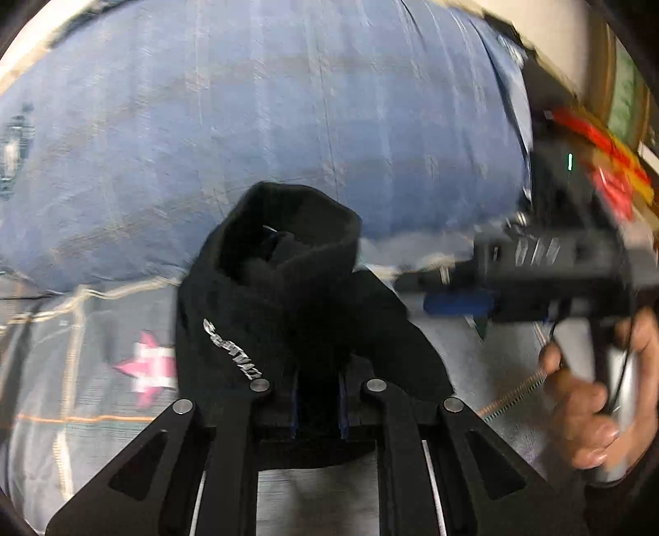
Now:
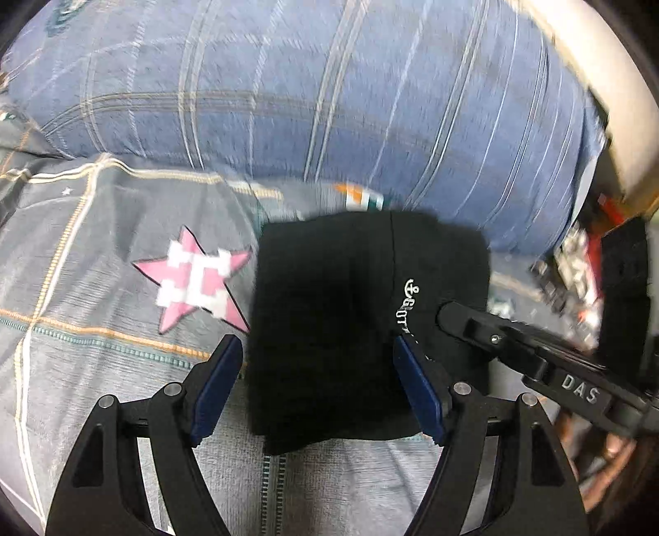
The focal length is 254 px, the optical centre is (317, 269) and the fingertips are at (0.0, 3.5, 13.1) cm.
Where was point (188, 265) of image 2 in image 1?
[150, 358]
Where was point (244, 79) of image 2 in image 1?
[148, 197]
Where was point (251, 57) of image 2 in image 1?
[144, 179]
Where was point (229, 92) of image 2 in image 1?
[142, 212]
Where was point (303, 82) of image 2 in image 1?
[188, 177]
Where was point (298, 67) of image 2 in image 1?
[179, 167]
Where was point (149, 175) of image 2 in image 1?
[117, 295]
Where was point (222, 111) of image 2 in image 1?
[146, 228]
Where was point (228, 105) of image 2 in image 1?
[147, 222]
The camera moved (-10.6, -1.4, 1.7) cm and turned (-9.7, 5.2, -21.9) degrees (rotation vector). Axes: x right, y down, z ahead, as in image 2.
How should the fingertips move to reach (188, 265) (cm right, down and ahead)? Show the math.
In image 1: (150, 358)
Lens distortion: too large to triangulate
Depth ≈ 18.9 cm
Right of the camera ≈ -10.7 cm
Down from the camera ≈ -0.4 cm
Offset = (right, down, depth) - fingertips = (-10.7, -0.4, 18.9) - (0.0, 3.5, 13.1) = (-10.7, -3.9, 5.8) cm
Between the fingers? no
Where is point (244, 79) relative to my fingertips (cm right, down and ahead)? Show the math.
In image 1: (148, 197)
Lens distortion: too large to triangulate
Depth ≈ 20.4 cm
Right of the camera ≈ -7.7 cm
Down from the camera ≈ -20.0 cm
Offset = (right, down, depth) - fingertips = (-7.7, -20.0, 20.4) - (0.0, 3.5, 13.1) = (-7.7, -23.5, 7.3) cm
Between the fingers? no
